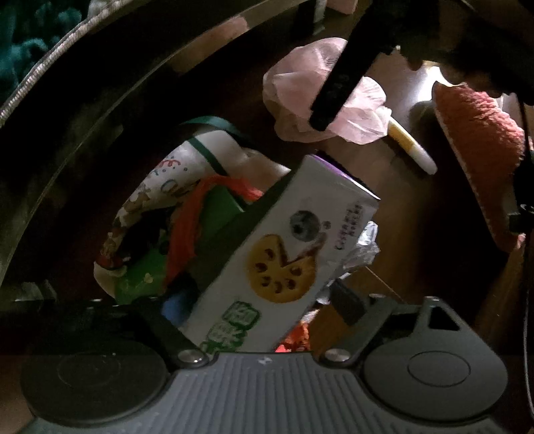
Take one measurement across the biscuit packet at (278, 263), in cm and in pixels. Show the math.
True span ≈ 4.9 cm
Opposite edges: (243, 240), (318, 291)
Span in pixels = sqrt((318 - 243)^2 + (291 - 240)^2) = 91 px
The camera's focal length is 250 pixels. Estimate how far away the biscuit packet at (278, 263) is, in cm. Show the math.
Distance from the camera = focal length * true span / span in pixels = 250 * 4.9 / 91 = 13.5 cm
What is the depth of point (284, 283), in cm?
12.9
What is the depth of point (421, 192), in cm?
25.3
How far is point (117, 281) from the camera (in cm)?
18.7
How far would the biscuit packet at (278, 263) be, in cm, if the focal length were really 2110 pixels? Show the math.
Distance from the camera = focal length * true span / span in pixels = 2110 * 4.9 / 91 = 113.6 cm
